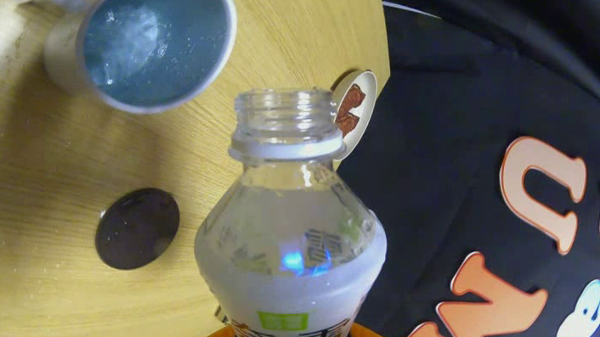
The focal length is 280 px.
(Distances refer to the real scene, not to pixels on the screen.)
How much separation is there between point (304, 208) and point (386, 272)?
553 mm

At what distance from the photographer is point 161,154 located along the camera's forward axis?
0.223 meters

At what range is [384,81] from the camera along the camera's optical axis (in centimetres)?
69.1

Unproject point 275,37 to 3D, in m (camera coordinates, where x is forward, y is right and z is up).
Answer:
(0.268, -0.025, 0.163)

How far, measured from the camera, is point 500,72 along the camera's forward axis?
0.633 metres

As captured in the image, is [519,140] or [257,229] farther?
[519,140]

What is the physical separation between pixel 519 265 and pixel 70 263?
768 millimetres

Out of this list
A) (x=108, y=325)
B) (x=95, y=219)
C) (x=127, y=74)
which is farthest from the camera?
(x=108, y=325)

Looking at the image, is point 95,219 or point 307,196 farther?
point 95,219

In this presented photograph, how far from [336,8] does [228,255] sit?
0.387 meters

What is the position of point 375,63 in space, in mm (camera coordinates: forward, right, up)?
(555, 161, 269)

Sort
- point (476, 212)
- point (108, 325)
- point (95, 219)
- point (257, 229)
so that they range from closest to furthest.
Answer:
point (257, 229) → point (95, 219) → point (108, 325) → point (476, 212)

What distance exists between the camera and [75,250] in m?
0.167

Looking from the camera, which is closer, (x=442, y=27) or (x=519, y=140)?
(x=519, y=140)

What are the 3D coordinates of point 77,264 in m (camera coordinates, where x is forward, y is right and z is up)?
(0.172, -0.196, -0.086)

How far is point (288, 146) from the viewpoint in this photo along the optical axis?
70 millimetres

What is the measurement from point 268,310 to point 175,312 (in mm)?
404

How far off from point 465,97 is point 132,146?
76.1cm

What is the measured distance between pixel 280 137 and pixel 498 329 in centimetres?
68.8

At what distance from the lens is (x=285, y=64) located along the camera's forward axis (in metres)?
0.307

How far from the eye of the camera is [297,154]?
0.232ft

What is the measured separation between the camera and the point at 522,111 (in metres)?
0.579

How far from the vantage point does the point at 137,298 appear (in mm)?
259
